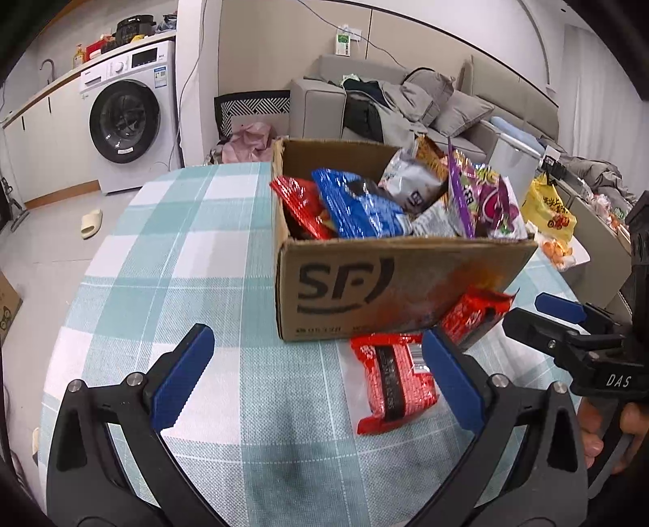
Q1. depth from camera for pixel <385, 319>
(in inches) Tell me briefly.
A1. The distance between the lens and pixel <385, 319> is 9 in.

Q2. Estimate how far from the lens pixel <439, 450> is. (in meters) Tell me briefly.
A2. Looking through the camera, pixel <439, 450> is about 0.15 m away.

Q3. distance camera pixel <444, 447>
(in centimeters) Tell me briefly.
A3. The camera is separated from pixel <444, 447> by 15 cm.

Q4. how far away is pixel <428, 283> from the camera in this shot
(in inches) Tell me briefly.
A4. The estimated depth of pixel <428, 283> from the camera is 7 in.

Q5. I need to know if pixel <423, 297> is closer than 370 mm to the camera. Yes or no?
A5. Yes

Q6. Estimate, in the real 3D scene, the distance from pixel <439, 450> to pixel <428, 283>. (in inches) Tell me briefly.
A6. In the real scene, pixel <439, 450> and pixel <428, 283> are separated by 6 in, point to point.

